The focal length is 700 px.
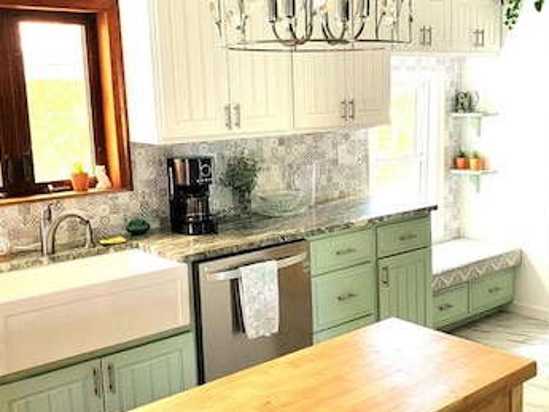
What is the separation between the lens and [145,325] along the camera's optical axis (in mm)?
2924

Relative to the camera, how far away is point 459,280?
4.45 m

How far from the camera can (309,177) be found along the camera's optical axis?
4.18 meters

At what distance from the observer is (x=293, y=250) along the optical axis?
132 inches

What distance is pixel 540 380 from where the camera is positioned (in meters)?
3.78

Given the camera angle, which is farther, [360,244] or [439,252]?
[439,252]

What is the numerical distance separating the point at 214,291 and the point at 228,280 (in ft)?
0.27

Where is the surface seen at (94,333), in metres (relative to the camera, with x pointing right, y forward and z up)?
(-0.70, 2.79, -0.50)

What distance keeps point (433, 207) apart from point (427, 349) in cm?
185

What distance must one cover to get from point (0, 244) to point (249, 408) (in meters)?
1.66

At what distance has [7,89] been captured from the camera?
320 cm

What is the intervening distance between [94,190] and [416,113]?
2461 mm

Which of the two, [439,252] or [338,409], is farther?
[439,252]

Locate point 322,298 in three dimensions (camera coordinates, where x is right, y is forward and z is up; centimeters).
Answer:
(24, 352, -47)

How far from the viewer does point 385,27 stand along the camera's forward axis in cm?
381

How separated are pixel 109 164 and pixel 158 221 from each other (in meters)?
0.38

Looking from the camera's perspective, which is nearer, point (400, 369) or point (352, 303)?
point (400, 369)

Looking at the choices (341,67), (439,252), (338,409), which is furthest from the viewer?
(439,252)

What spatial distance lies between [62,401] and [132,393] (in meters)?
0.29

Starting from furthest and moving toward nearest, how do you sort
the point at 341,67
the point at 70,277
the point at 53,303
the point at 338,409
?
the point at 341,67
the point at 70,277
the point at 53,303
the point at 338,409

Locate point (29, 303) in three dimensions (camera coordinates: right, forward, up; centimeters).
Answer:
(-89, 263, -35)

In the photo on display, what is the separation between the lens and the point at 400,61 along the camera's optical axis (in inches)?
182

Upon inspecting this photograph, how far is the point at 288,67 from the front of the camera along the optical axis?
363 centimetres
